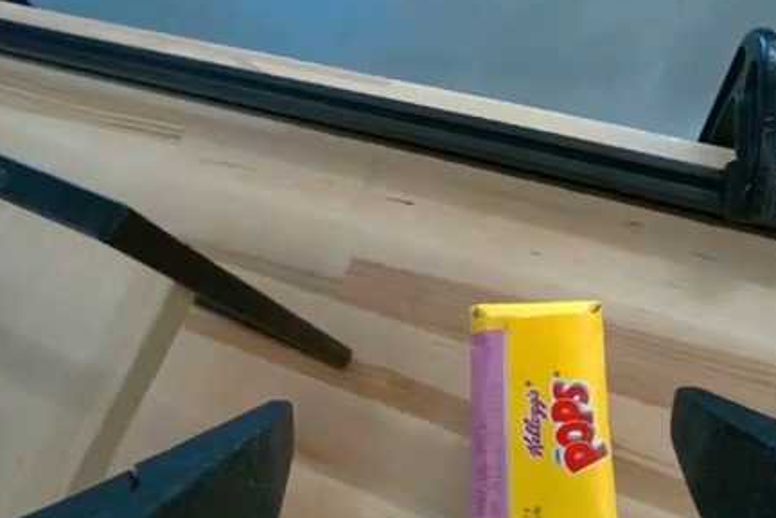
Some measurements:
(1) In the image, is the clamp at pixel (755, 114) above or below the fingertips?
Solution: Above
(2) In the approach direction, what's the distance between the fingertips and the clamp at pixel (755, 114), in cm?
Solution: 18.7 cm
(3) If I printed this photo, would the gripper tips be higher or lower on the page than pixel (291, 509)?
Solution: Higher
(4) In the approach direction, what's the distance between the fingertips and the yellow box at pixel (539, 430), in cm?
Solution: 4.6 cm
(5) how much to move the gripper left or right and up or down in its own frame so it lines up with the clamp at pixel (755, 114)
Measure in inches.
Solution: Right by 5.6 in, up by 1.9 in
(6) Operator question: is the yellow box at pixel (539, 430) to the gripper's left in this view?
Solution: No
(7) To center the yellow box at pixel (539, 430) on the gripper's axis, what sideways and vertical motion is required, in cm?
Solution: Right by 2.2 cm, down by 3.3 cm
